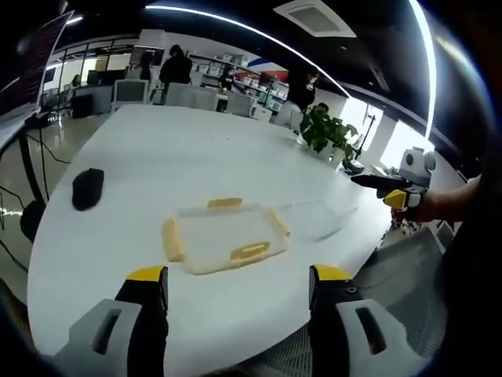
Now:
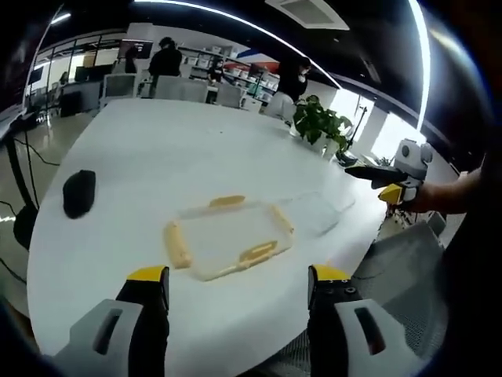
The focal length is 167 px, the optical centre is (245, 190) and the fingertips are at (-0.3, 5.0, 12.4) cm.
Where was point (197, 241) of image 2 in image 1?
[193, 238]
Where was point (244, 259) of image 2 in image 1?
[235, 257]
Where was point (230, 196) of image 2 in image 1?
[227, 198]
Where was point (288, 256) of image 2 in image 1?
[283, 258]
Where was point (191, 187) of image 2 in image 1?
[193, 189]
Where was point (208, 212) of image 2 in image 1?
[207, 212]
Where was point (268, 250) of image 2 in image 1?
[260, 250]
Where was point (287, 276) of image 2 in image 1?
[282, 278]
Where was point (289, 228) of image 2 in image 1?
[285, 231]
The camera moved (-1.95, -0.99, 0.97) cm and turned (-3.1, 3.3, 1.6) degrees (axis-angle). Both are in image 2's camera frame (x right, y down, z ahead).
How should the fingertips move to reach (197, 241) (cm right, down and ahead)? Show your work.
In image 1: (193, 238)
Lens distortion: small
Without the rotation = (193, 238) rotated by (3.1, -3.3, -1.6) degrees = (184, 231)
Disparity in x = 184 - 197 = -13 px
Pixels from centre = 184 - 245 = -61 px
Depth = (focal length * move right - pixels from centre * move ahead) / disparity = (167 * (-1.95) - (-61) * 0.97) / (-13) = (-325.65 - (-59.17)) / (-13) = -266.48 / (-13) = 20.5 cm
Right of the camera ~ -6.4 cm
Down from the camera ~ 6.6 cm
Offset = (right, down, depth) - fingertips = (-6.4, 6.6, 20.5) - (-0.3, 5.0, 12.4) = (-6.1, 1.6, 8.1) cm
Between the fingers? no
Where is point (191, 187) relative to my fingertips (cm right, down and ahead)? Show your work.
In image 1: (193, 189)
Lens distortion: small
Without the rotation = (193, 189) rotated by (3.1, -3.3, -1.6) degrees = (182, 181)
Disparity in x = 182 - 191 = -9 px, too small to triangulate
Depth by eye ~ 29.5 cm
Right of the camera ~ -9.9 cm
Down from the camera ~ -0.6 cm
Offset = (right, down, depth) - fingertips = (-9.9, -0.6, 29.5) - (-0.3, 5.0, 12.4) = (-9.6, -5.6, 17.1) cm
Between the fingers? no
